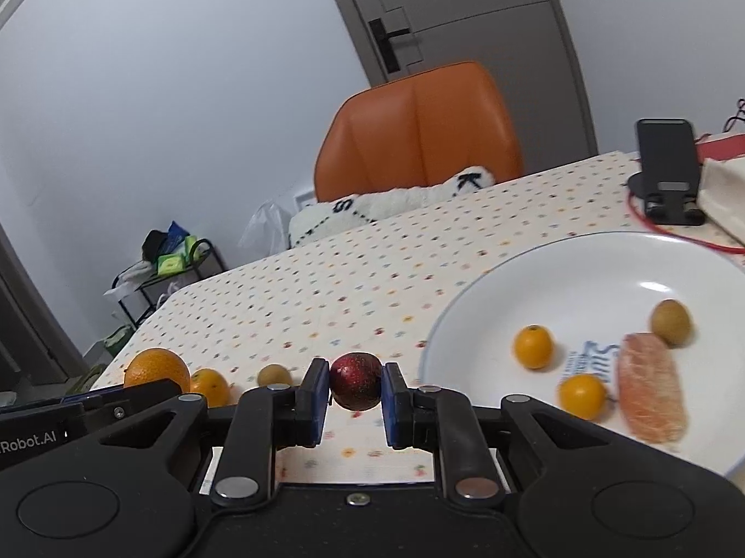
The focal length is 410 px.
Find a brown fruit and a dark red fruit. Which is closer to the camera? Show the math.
Brown fruit: pixel (671, 321), depth ≈ 17.7 cm
Dark red fruit: pixel (355, 381), depth ≈ 12.8 cm
Compare the depths: 12.8 < 17.7
Closer to the camera: dark red fruit
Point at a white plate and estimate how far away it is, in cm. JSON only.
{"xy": [593, 261], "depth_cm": 24.7}
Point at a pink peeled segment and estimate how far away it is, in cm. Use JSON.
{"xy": [653, 395], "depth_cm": 14.9}
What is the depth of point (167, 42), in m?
1.510
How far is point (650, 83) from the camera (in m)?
0.906
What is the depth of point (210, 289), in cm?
57.4
